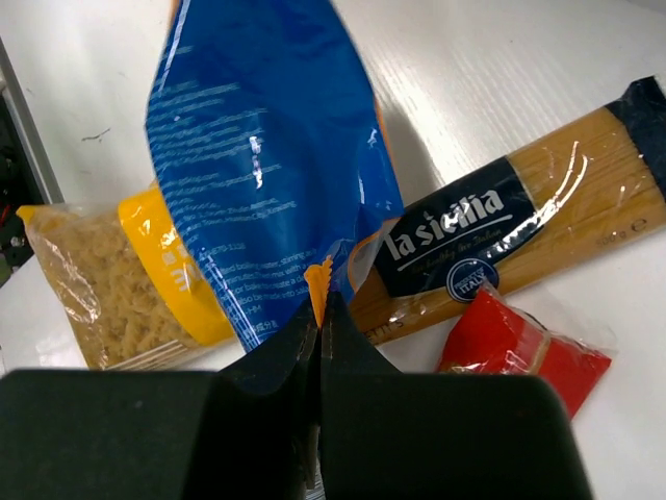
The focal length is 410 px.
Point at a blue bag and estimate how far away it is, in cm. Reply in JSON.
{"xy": [276, 179], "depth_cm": 16.6}
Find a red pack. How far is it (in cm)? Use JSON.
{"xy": [495, 339], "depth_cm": 23.8}
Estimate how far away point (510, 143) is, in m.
0.272
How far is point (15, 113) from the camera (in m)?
0.459
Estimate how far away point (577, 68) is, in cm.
25.9
